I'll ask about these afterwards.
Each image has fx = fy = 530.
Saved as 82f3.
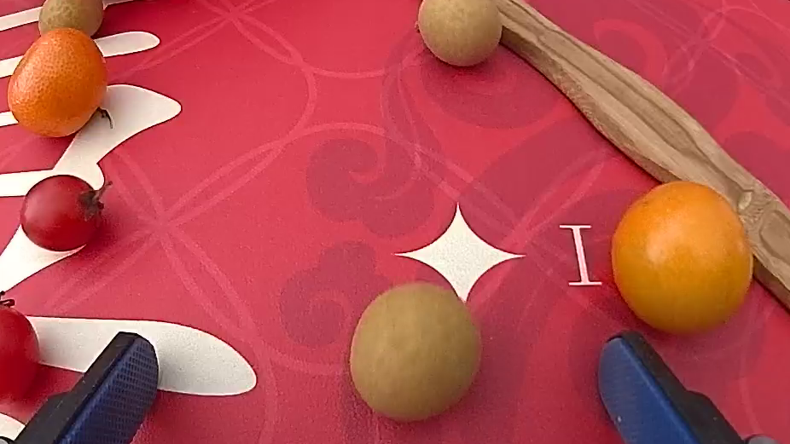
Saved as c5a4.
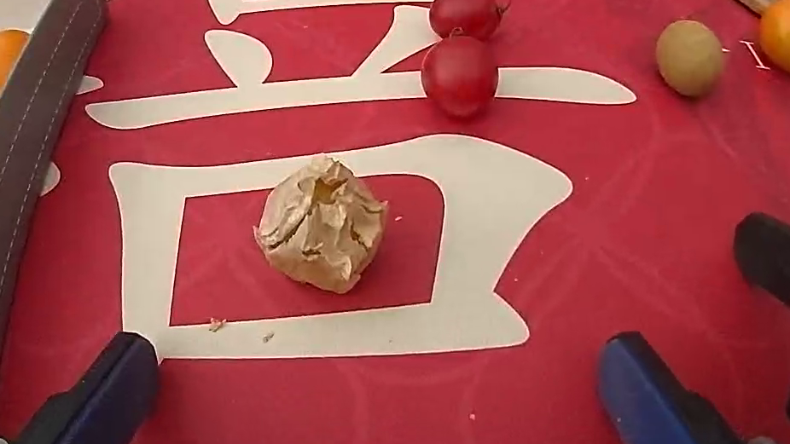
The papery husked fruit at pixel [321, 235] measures 1 inch across.
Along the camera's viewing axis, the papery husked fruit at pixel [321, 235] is 4 inches out.
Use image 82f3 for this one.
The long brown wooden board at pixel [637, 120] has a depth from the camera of 6 inches.
